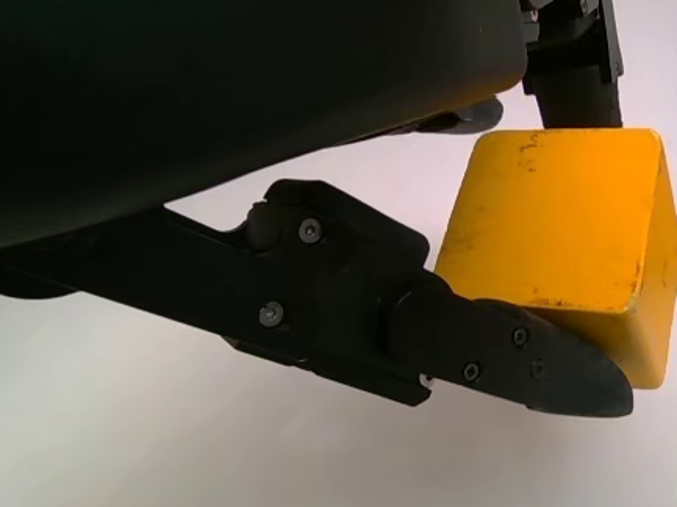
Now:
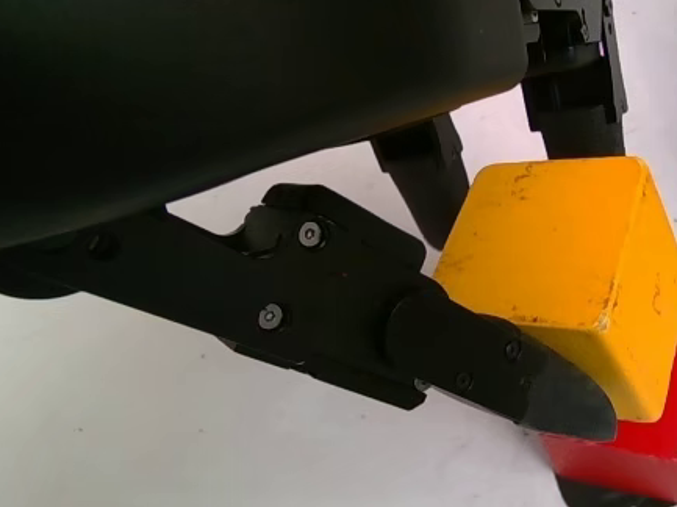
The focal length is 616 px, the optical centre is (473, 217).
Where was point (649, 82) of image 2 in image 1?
out of view
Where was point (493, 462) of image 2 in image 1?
out of view
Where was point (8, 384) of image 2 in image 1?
[210, 353]
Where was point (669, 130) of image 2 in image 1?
out of view
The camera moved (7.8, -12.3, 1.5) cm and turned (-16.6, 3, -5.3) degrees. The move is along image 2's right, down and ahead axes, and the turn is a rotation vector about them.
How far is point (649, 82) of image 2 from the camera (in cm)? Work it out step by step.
Same point in image 1: out of view, so can't triangulate
Estimated depth ~ 32.7 cm
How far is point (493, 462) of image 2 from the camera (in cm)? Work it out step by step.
Same point in image 1: out of view, so can't triangulate
Estimated depth ~ 23.6 cm
